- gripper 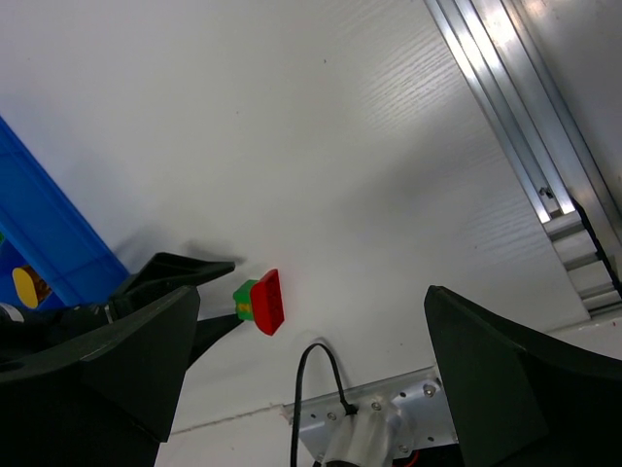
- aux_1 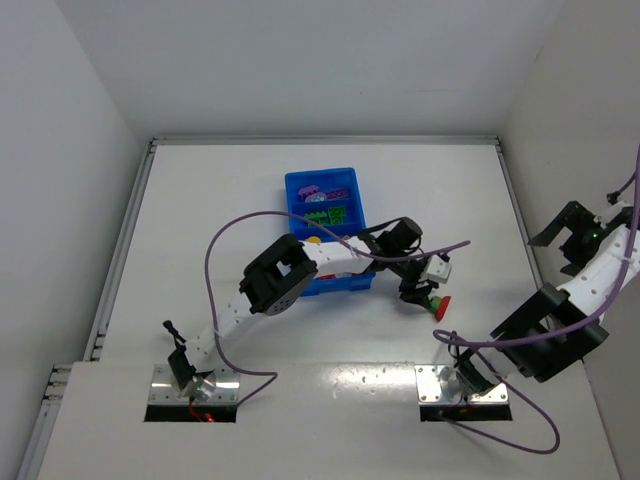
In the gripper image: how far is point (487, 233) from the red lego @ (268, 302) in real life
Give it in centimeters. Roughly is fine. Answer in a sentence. It comes to 22 cm.
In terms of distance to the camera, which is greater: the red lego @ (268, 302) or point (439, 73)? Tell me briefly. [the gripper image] The red lego @ (268, 302), by depth.
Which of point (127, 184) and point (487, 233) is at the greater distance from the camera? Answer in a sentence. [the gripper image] It would be point (127, 184).
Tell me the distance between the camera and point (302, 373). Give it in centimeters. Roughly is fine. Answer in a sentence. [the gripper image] The camera is 42 cm from point (302, 373).
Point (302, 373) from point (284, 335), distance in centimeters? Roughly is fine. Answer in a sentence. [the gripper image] The distance is about 5 cm.
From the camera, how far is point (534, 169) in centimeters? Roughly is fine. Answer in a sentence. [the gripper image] That's 29 cm.
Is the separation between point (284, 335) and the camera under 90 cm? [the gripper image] Yes.
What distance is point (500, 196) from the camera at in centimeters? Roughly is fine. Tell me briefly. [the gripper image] Depth: 30 cm.
